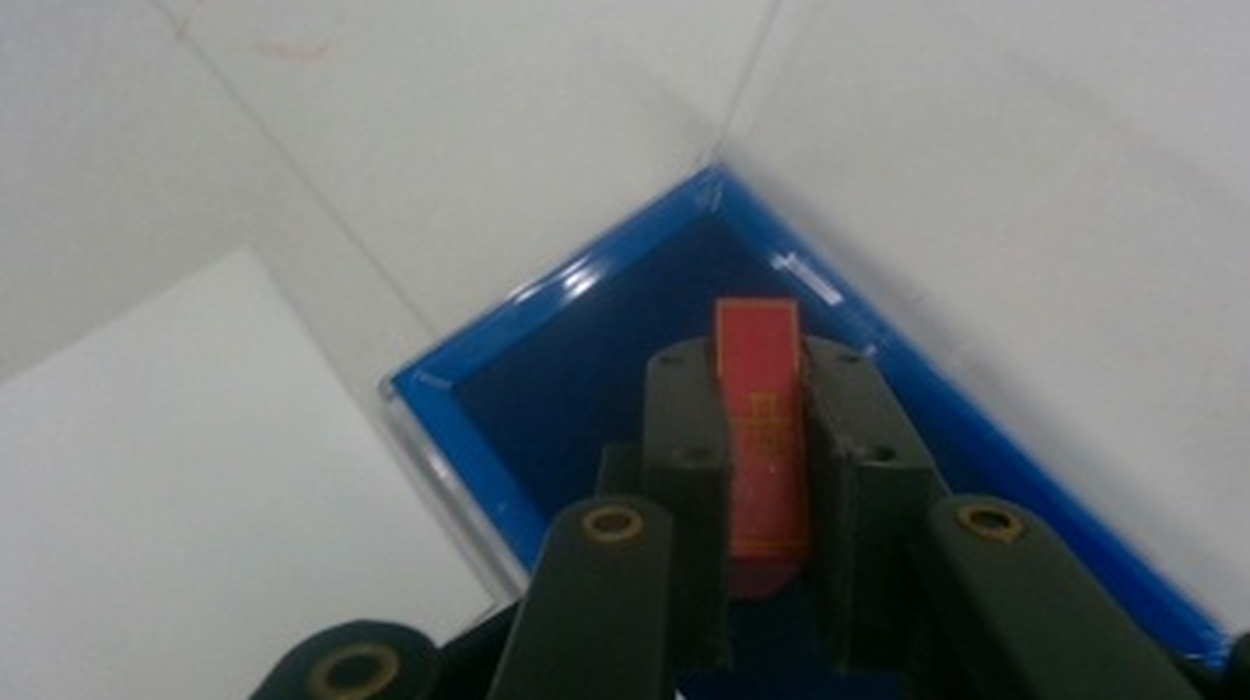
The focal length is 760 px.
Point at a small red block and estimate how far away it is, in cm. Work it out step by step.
Location: (761, 449)
Edges: (754, 300), (772, 590)
Size in pixels = sqrt((772 - 754)^2 + (590 - 300)^2) = 291 px
Actual size ≈ 3.9 cm
Depth = focal length * actual size / size in pixels = 760 * 3.9 / 291 = 10.2 cm
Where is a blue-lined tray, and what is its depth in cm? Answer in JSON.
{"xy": [470, 449], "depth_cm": 14.0}
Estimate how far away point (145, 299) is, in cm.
17.2
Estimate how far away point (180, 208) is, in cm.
18.3
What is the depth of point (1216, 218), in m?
0.182
